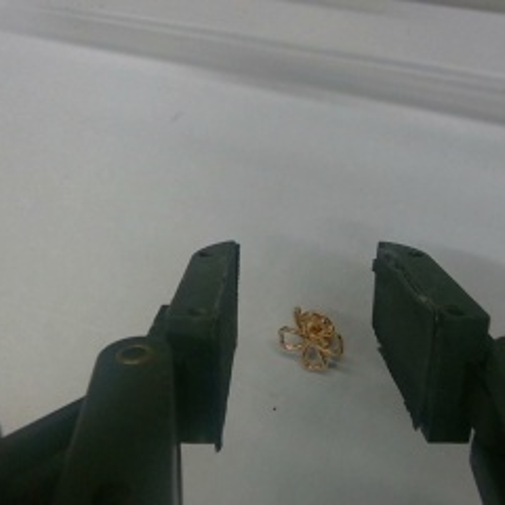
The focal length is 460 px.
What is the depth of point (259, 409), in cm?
13.4
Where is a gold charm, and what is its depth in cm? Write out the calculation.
Location: (320, 344)
Endpoints: (295, 323), (334, 359)
Size in pixels = sqrt((334 - 295)^2 + (359 - 323)^2) = 53 px
Real size ≈ 1.5 cm
Depth = focal length * real size / size in pixels = 460 * 1.5 / 53 = 13.0 cm
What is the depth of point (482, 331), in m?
0.07
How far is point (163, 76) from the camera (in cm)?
16.8
